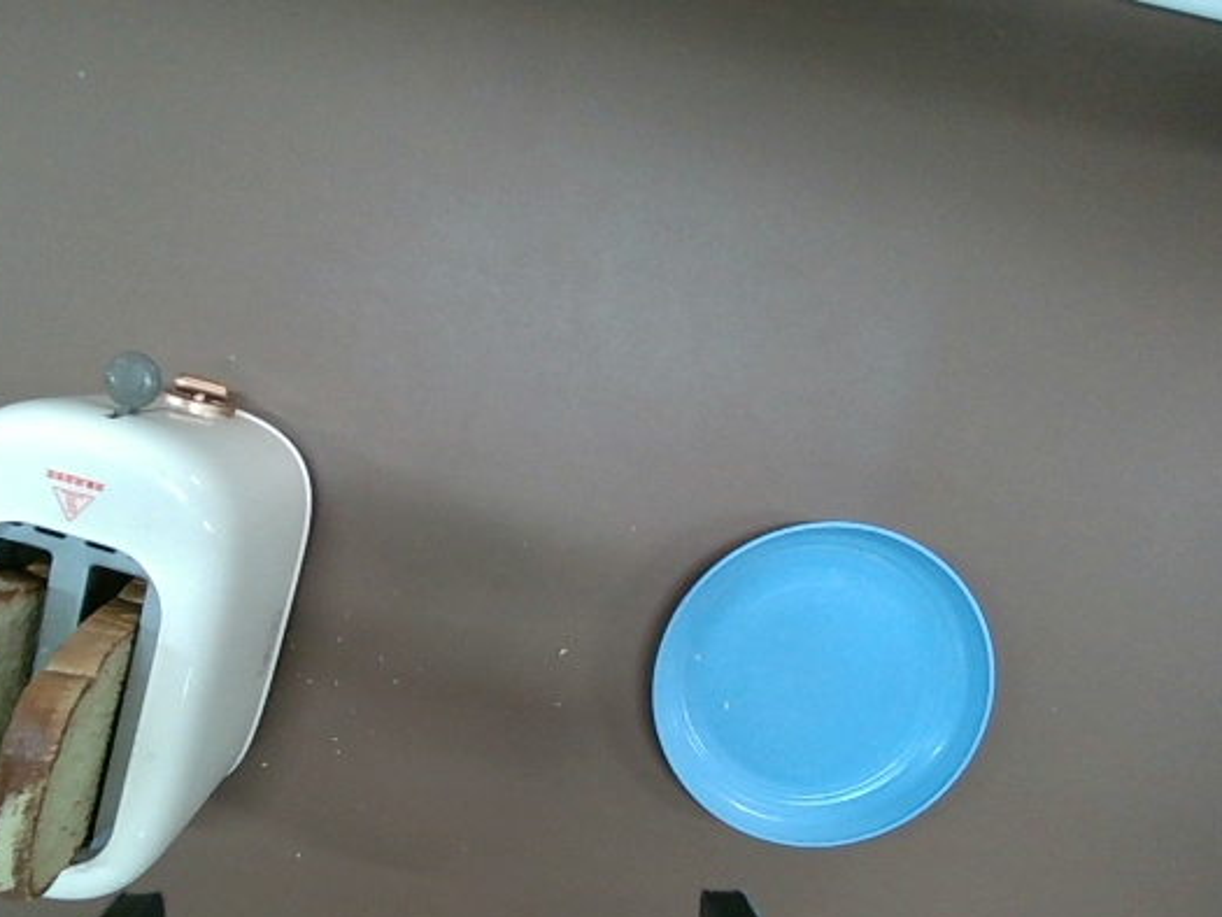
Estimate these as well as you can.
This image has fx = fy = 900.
The true width of the blue plate is 20.0 centimetres.
Between the blue plate and the white toaster, the lens is nearest to the white toaster.
